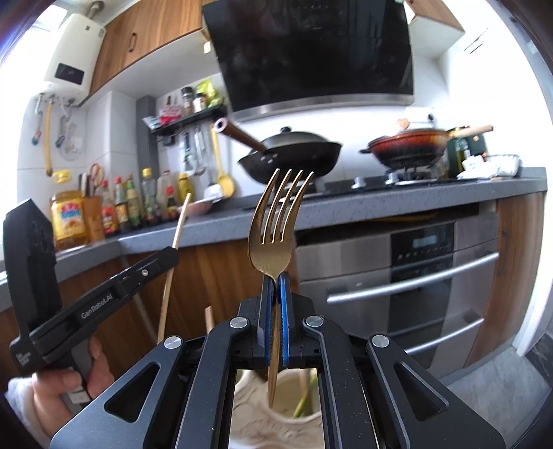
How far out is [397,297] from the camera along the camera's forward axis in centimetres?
42.0

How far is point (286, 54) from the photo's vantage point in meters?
0.674

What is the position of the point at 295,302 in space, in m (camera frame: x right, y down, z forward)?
(0.009, 0.035, 0.095)

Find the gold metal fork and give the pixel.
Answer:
(273, 235)

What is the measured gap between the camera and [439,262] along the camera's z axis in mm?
393

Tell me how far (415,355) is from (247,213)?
0.608m

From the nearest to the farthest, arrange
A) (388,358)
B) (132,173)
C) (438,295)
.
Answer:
1. (388,358)
2. (438,295)
3. (132,173)

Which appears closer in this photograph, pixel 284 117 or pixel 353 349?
pixel 353 349

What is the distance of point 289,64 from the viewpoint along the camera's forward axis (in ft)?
2.321

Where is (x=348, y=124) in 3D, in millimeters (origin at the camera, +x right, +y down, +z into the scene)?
(338, -485, 876)

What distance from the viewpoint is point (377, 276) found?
417 mm

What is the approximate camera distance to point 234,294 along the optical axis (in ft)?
1.519

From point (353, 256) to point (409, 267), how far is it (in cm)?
14.3

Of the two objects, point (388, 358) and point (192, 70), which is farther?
point (192, 70)

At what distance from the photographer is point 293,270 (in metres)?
0.436

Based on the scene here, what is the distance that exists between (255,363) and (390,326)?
20.00 inches

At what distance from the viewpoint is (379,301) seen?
0.427 metres

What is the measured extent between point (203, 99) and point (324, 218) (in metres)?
0.840
